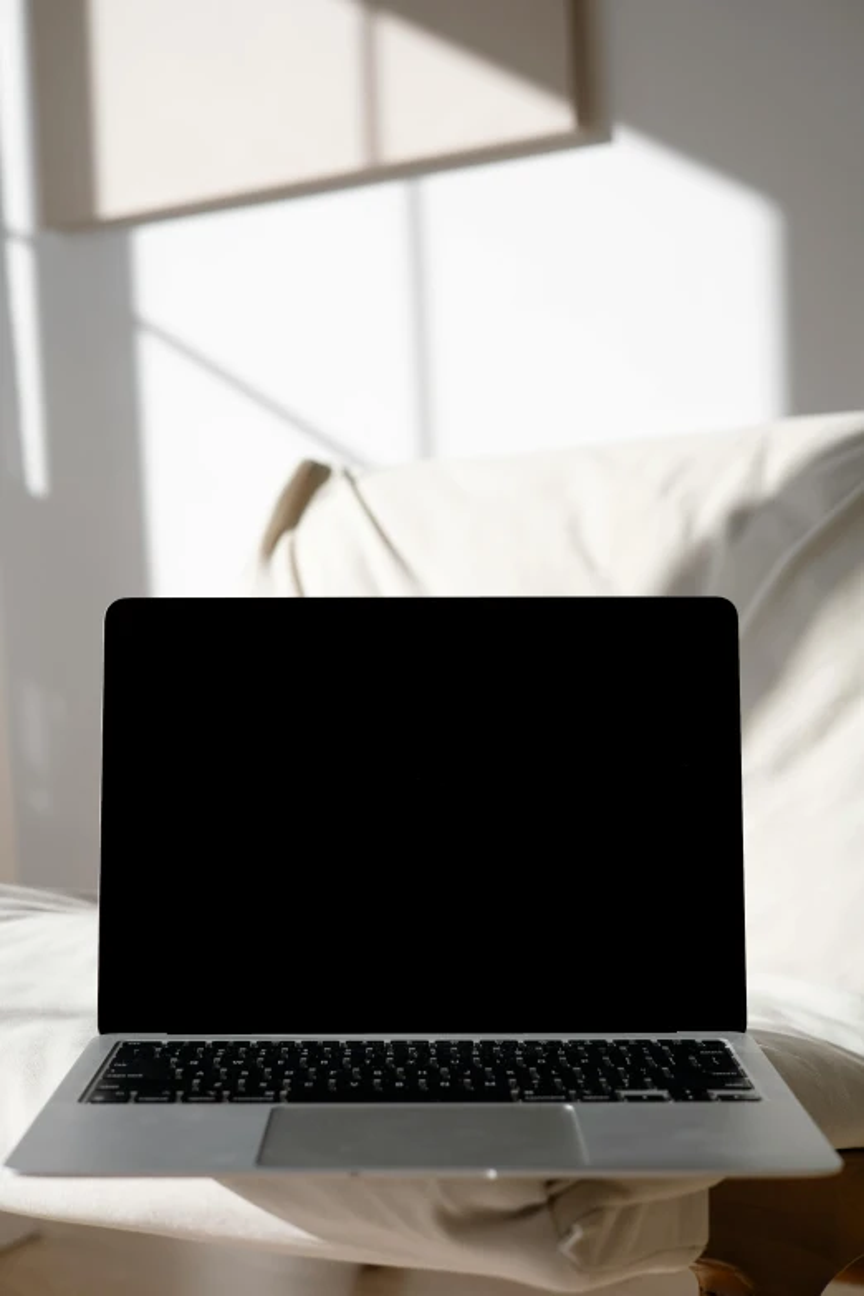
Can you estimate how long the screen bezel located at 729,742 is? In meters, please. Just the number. 0.295
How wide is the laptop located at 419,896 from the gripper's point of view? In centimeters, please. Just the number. 29.5
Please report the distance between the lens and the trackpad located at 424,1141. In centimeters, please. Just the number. 83.8
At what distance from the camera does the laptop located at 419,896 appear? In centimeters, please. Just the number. 98.7
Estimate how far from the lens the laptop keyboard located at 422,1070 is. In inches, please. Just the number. 35.8
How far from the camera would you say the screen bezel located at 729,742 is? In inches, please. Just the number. 39.3
